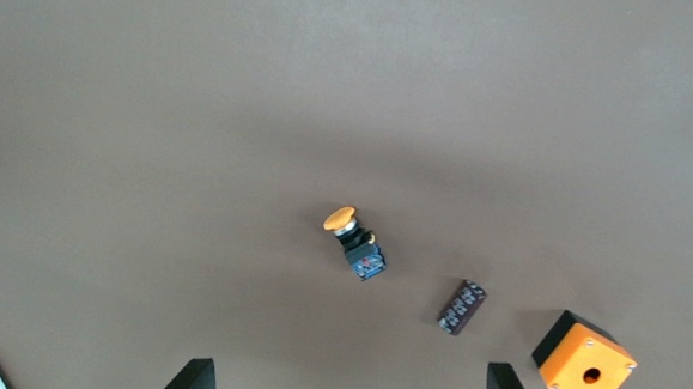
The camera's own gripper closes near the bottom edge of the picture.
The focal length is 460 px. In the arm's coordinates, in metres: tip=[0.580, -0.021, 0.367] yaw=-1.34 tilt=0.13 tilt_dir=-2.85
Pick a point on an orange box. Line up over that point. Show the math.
Orange box: pixel (583, 365)
Spot straight below the gripper: (370, 178)
Gap right in the image ~ 0.236 m
Gap up in the image ~ -0.205 m
Image right, in the arm's axes = (cos(yaw), sin(yaw)) = (cos(-1.34), sin(-1.34)) = (0.229, -0.973)
Image up, in the arm's axes = (-sin(yaw), cos(yaw)) = (0.973, 0.229)
Move = gap right * image right + gap up * image up = 0.236 * (0.229, -0.973) + (-0.205) * (0.973, 0.229) = (-0.145, -0.277) m
Target = tip + move = (0.580, -0.021) + (-0.145, -0.277) = (0.435, -0.298) m
Length of the move = sqrt((-0.145)**2 + (-0.277)**2) = 0.313 m
Lined up before the move (within 0.02 m)? 0.313 >= 0.02, so no
